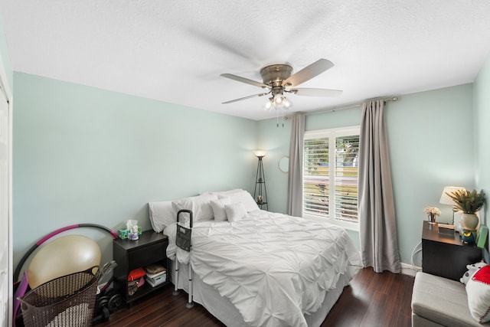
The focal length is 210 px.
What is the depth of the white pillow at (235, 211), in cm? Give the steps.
Endpoints: (226, 214), (246, 209)
Physical size ≈ 30.9 cm
Apparent size = √((246 − 226)² + (214 − 209)²) = 21 px
Distance = focal length × physical size ÷ apparent size = 210 × 30.9 ÷ 21 = 309.0 cm
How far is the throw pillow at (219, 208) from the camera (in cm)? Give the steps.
Endpoints: (220, 198), (220, 221)
Physical size ≈ 34.2 cm
Apparent size = 221 − 198 = 23 px
Distance = focal length × physical size ÷ apparent size = 210 × 34.2 ÷ 23 = 312.3 cm
